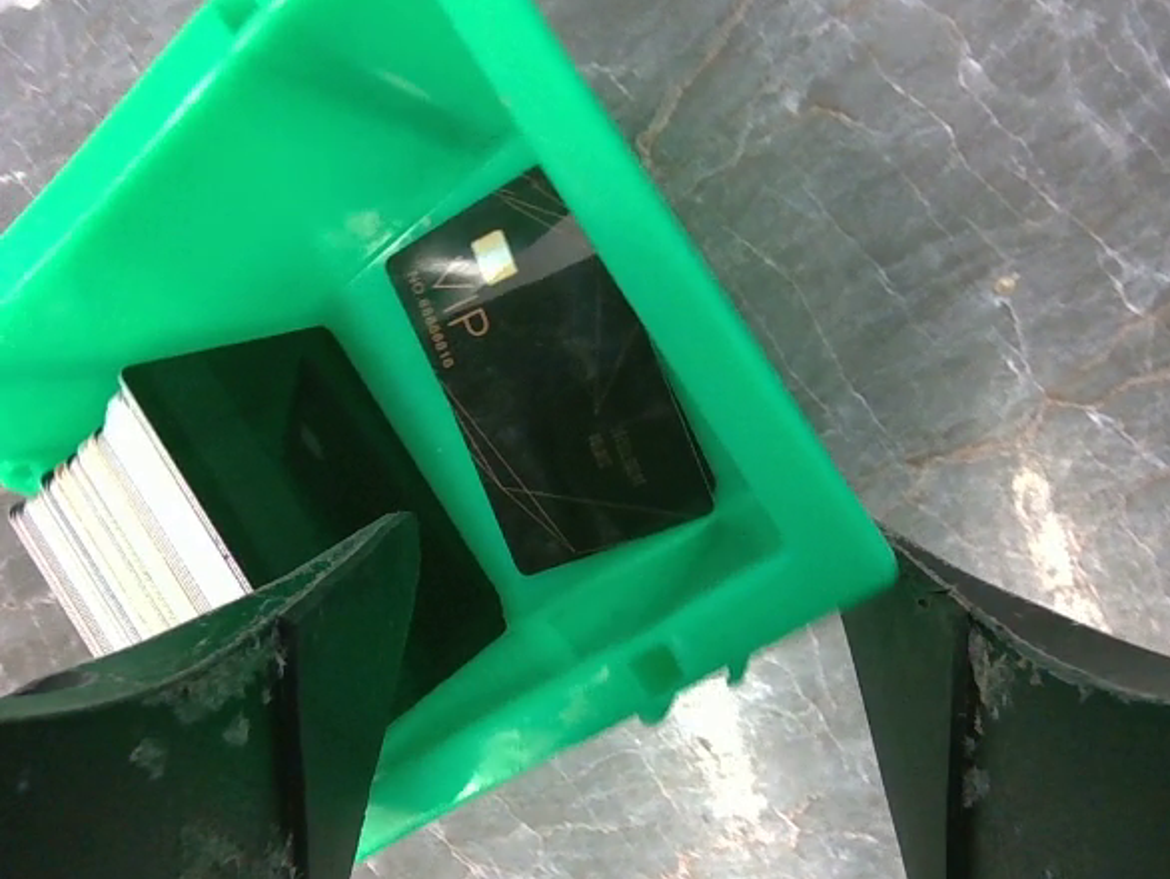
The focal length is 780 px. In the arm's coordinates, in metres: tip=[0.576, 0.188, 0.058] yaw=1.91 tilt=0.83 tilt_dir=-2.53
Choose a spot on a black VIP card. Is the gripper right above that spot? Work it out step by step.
Black VIP card: at (544, 358)
Spot straight below the gripper: (663, 506)
Offset right in the picture: about -0.027 m
Offset up in the picture: about 0.034 m
Picture right, in the arm's axes = (cos(yaw), sin(yaw)) = (cos(1.91), sin(1.91)) = (-0.333, 0.943)
Picture up, in the arm's axes = (-sin(yaw), cos(yaw)) = (-0.943, -0.333)
Move = offset right * picture right + offset up * picture up = -0.027 * (-0.333, 0.943) + 0.034 * (-0.943, -0.333) = (-0.023, -0.037) m
Goal = tip + move = (0.576, 0.188) + (-0.023, -0.037) = (0.553, 0.151) m
Distance to move = sqrt((-0.023)^2 + (-0.037)^2) = 0.044 m
Lined up (within 0.02 m)? 0.044 >= 0.02, so no
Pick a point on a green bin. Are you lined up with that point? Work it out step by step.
Green bin: at (340, 104)
Spot straight below the gripper: (663, 506)
Offset right in the picture: about -0.054 m
Offset up in the picture: about 0.083 m
Picture right, in the arm's axes = (cos(yaw), sin(yaw)) = (cos(1.91), sin(1.91)) = (-0.333, 0.943)
Picture up, in the arm's axes = (-sin(yaw), cos(yaw)) = (-0.943, -0.333)
Move = offset right * picture right + offset up * picture up = -0.054 * (-0.333, 0.943) + 0.083 * (-0.943, -0.333) = (-0.060, -0.079) m
Goal = tip + move = (0.576, 0.188) + (-0.060, -0.079) = (0.516, 0.109) m
Distance to move = sqrt((-0.060)^2 + (-0.079)^2) = 0.099 m
Lined up (within 0.02 m)? 0.099 >= 0.02, so no
